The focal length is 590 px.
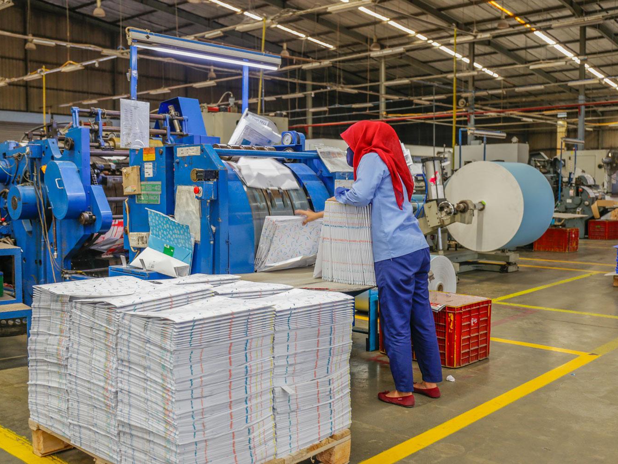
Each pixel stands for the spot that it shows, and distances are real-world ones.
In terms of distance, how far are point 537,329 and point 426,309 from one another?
282 cm

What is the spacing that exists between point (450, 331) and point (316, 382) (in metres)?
2.27

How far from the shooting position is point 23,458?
3318 millimetres

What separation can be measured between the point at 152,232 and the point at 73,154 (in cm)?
168

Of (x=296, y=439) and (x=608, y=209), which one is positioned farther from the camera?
(x=608, y=209)

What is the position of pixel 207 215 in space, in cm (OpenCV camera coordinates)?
(-78, -12, 453)

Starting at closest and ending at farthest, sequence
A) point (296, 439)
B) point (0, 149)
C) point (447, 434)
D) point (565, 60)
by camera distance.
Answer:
point (296, 439)
point (447, 434)
point (0, 149)
point (565, 60)

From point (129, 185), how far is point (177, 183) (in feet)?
2.11

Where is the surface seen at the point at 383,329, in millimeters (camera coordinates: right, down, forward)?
(503, 658, 4016)

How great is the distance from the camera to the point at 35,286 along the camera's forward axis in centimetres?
325

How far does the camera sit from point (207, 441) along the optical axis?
253 centimetres

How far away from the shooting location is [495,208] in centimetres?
849

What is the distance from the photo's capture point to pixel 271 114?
12008 mm

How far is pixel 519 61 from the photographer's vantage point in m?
23.0

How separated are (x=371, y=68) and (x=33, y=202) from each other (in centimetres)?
2339

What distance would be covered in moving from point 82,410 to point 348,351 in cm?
140

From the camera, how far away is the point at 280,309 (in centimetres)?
281

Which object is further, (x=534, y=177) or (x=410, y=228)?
(x=534, y=177)

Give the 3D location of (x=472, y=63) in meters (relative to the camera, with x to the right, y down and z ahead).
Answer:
(5.62, -5.81, 20.42)

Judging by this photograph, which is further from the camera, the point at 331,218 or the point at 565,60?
the point at 565,60

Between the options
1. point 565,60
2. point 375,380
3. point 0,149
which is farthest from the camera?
point 565,60

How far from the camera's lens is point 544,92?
29.4m

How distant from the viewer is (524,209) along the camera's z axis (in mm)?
8407
